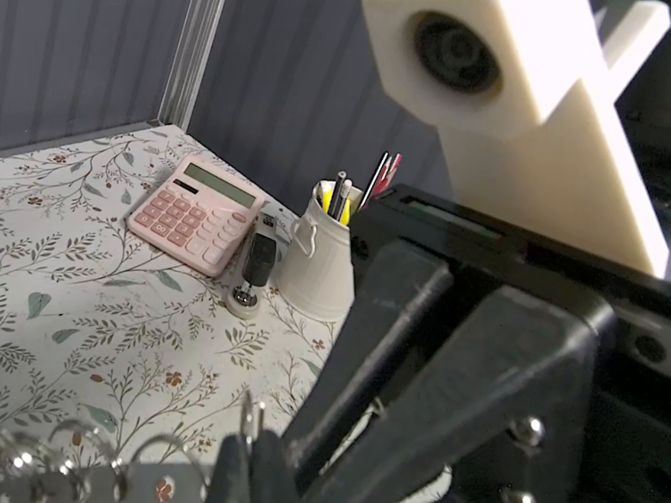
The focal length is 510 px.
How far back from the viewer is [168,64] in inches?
29.82

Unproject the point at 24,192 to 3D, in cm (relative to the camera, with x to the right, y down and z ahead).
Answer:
(-34.1, -5.8, 51.4)

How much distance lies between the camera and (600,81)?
0.10 metres

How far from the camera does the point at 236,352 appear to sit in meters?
0.49

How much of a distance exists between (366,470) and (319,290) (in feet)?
1.48

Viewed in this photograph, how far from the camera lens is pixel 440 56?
0.341ft

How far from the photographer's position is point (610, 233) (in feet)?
0.43

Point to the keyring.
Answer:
[21,464]

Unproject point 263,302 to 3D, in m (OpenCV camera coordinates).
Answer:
(-0.082, 0.050, 0.565)

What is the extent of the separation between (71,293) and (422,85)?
43.1cm

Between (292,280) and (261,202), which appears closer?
(292,280)

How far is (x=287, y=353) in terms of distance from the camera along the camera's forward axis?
1.723ft

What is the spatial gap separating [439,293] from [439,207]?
3.7cm

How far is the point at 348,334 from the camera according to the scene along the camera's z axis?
0.14 meters

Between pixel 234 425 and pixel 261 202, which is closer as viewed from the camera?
pixel 234 425

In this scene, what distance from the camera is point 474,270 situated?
0.14 m

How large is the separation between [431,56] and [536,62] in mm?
21

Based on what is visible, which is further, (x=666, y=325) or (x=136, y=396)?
(x=136, y=396)
